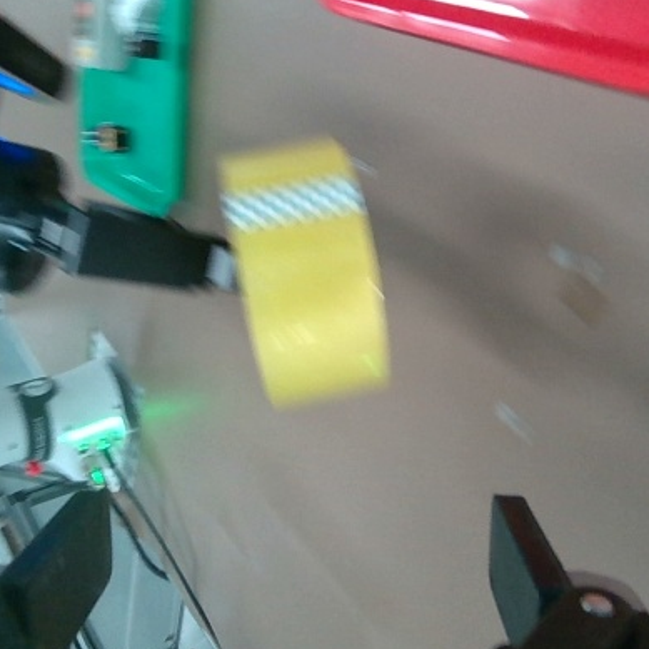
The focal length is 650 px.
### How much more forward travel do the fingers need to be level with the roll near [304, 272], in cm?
about 10.6 cm

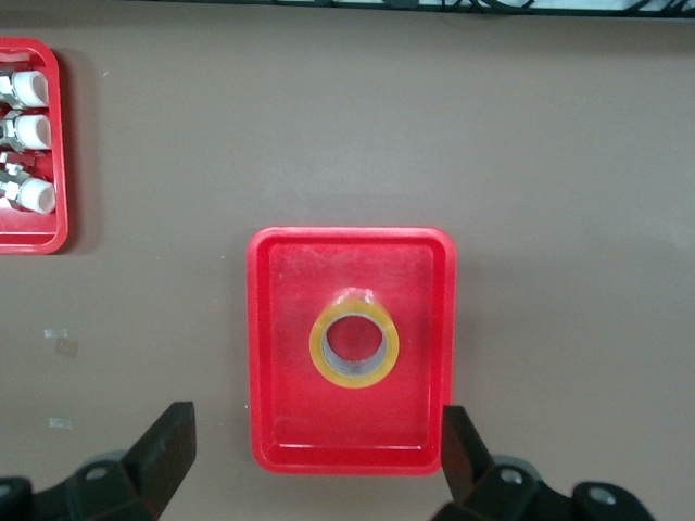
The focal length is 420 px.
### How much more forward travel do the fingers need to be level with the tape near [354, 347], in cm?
about 39.8 cm

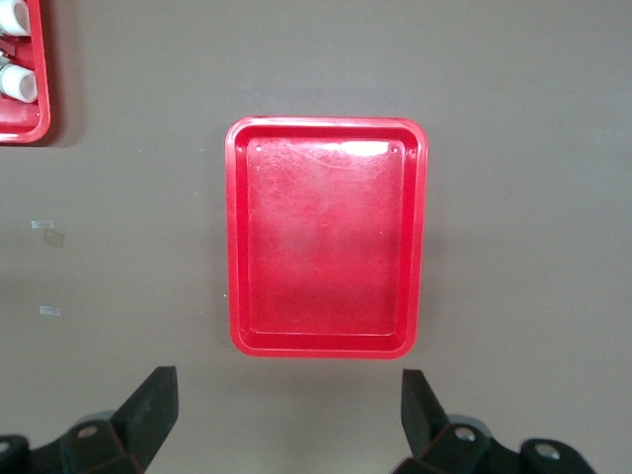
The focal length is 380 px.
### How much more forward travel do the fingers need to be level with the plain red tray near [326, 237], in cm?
about 38.5 cm

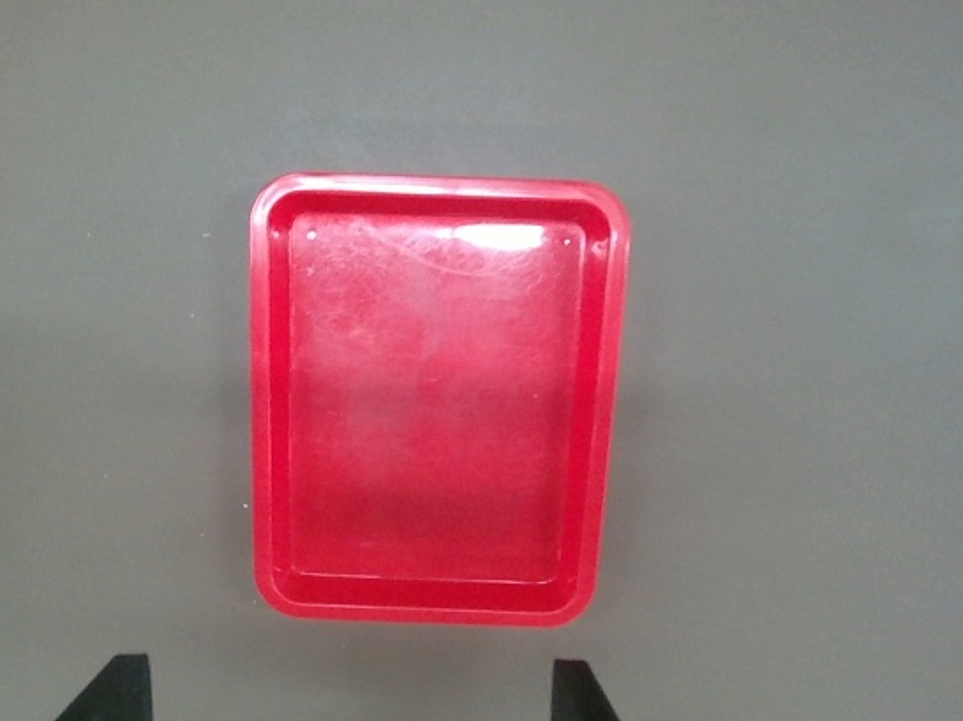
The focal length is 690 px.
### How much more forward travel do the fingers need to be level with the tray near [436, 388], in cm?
about 36.7 cm

